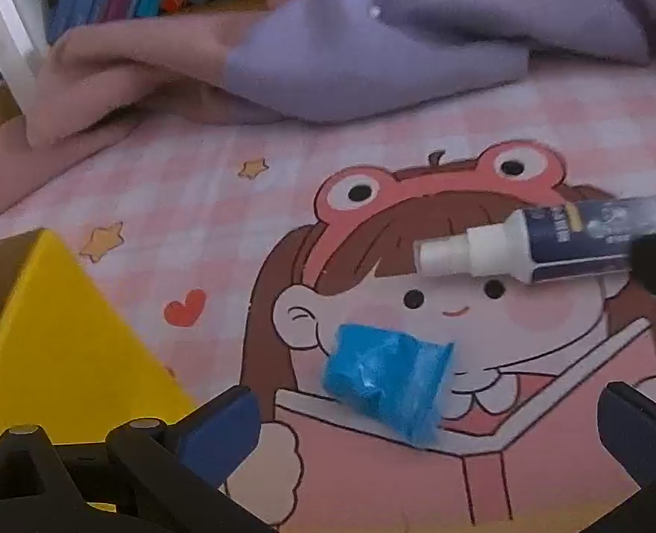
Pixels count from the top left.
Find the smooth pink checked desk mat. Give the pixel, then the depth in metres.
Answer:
(x=616, y=130), 0.293 m
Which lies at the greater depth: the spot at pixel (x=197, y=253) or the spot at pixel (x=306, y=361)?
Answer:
The spot at pixel (x=197, y=253).
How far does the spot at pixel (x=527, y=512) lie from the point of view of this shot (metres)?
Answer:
0.174 m.
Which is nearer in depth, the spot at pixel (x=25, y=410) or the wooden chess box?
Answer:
Not visible.
